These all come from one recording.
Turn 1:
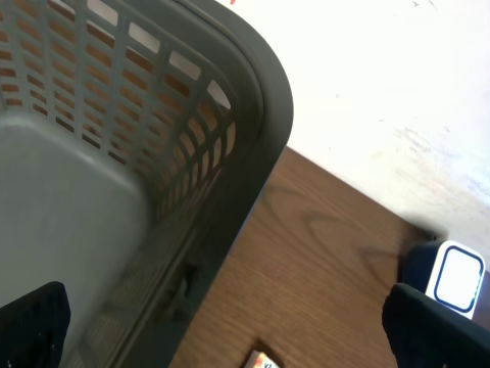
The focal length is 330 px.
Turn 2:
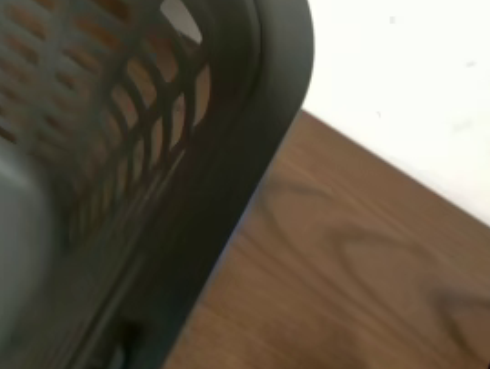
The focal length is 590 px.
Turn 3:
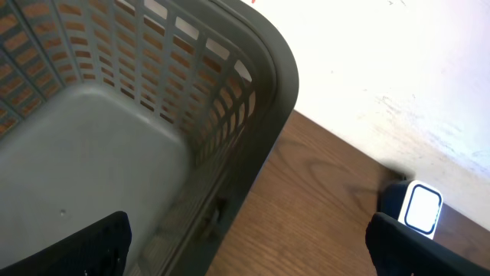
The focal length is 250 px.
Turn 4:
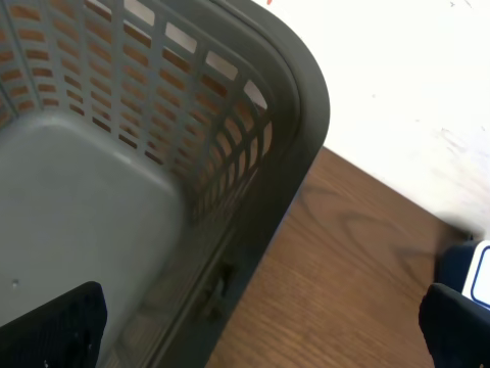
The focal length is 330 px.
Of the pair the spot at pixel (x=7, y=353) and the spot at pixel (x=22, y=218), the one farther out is the spot at pixel (x=22, y=218).
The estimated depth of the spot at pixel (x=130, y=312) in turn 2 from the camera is fifteen centimetres.
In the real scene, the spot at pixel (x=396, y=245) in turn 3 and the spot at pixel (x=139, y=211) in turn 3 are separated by thirty-six centimetres, point to point.
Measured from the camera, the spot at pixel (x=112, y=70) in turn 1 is twenty-seven centimetres away.
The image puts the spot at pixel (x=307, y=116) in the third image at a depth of fifty-eight centimetres.
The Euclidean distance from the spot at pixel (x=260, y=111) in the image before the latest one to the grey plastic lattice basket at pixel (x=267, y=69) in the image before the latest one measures four centimetres.
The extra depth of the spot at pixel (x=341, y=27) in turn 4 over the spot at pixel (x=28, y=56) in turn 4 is six centimetres.
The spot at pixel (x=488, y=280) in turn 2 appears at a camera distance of sixty centimetres.
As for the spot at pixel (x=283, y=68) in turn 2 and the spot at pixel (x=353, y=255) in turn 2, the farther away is the spot at pixel (x=353, y=255) in turn 2.
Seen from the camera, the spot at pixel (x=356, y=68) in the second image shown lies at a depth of fifty-two centimetres.
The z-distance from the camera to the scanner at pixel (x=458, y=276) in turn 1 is fifty-one centimetres.
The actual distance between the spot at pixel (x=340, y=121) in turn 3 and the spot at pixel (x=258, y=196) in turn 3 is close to twenty-five centimetres.
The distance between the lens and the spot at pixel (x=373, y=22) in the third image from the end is forty-seven centimetres.
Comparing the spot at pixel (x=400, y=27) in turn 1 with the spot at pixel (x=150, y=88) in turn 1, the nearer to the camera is the spot at pixel (x=150, y=88) in turn 1.
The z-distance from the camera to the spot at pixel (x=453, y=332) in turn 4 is eight centimetres.
